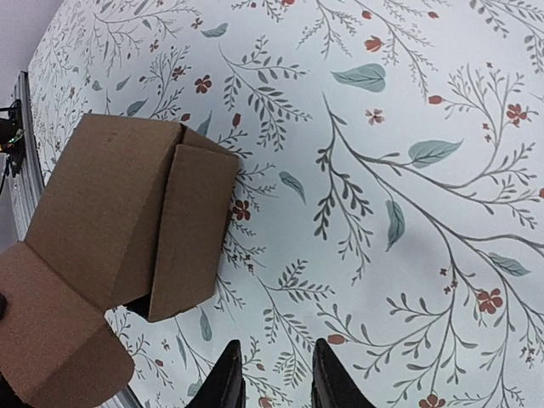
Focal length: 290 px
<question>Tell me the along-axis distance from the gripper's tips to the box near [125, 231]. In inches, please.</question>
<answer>In the gripper's forward direction, the gap from the tips to the box near [125, 231] measures 1.7 in.</answer>
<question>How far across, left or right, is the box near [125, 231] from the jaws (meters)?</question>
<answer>The left-right offset of the box near [125, 231] with respect to the end effector is 0.069 m to the left.</answer>
